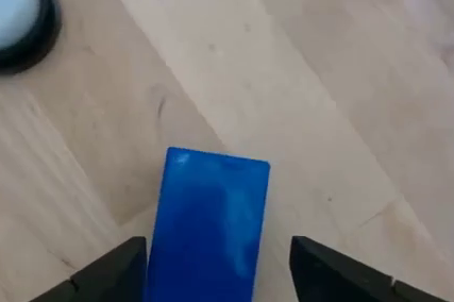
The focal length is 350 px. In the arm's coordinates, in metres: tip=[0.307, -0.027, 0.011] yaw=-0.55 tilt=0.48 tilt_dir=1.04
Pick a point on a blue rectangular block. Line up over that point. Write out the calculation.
Blue rectangular block: pixel (204, 248)
Spot straight below the gripper: (217, 251)
Gap right in the image ≈ -0.004 m
Gap up in the image ≈ 0.001 m
Image right, in the arm's axes = (cos(yaw), sin(yaw)) = (cos(-0.55), sin(-0.55)) = (0.853, -0.523)
Image up, in the arm's axes = (-sin(yaw), cos(yaw)) = (0.523, 0.853)
Move = gap right × image right + gap up × image up = -0.004 × (0.853, -0.523) + 0.001 × (0.523, 0.853) = (-0.003, 0.003) m
Target = tip + move = (0.307, -0.027) + (-0.003, 0.003) = (0.304, -0.024) m
Distance to move = √((-0.003)² + 0.003²) = 0.004 m
Already lined up (within 0.02 m)? 0.004 < 0.02, so yes
